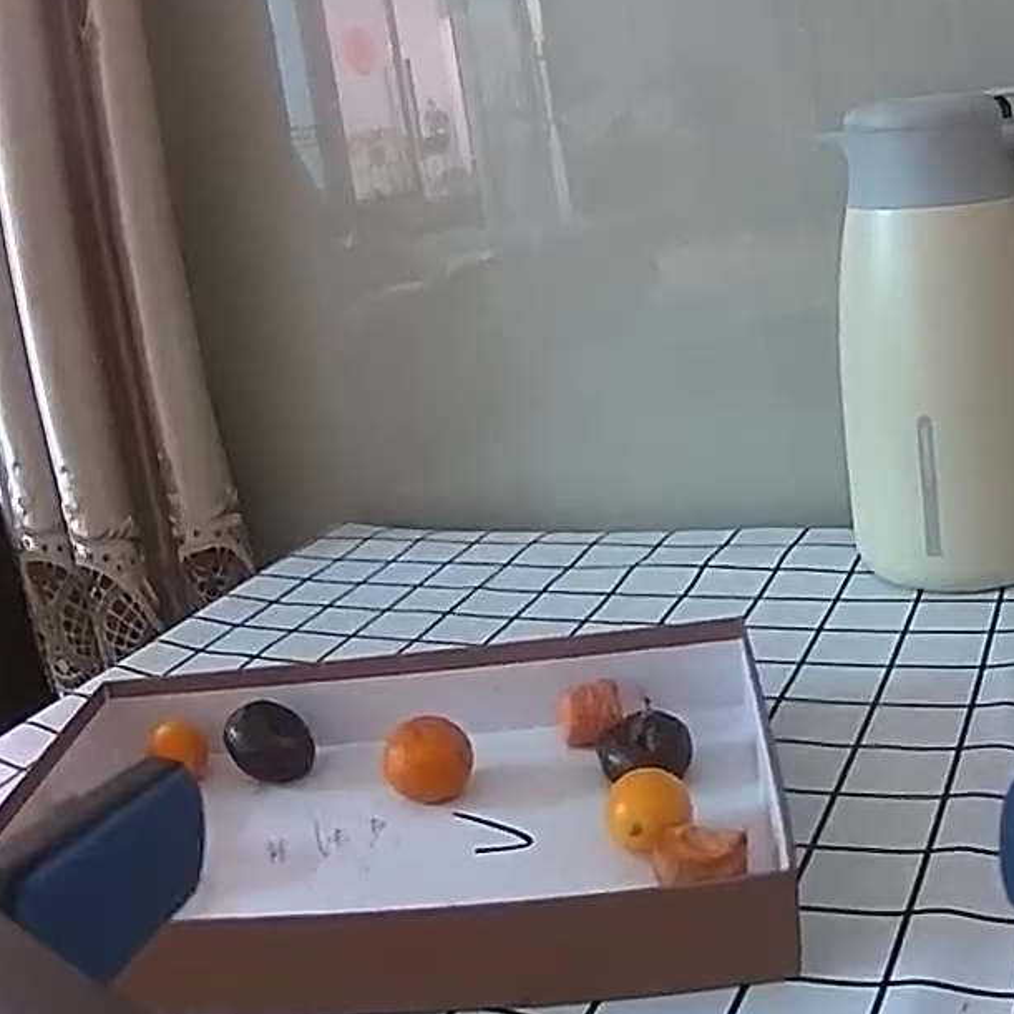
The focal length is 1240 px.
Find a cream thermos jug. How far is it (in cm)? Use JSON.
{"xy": [956, 352], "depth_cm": 63.5}
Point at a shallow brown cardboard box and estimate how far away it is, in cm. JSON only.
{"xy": [472, 958], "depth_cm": 39.3}
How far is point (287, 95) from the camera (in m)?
0.895
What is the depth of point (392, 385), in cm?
93.3
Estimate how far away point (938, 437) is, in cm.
64.9
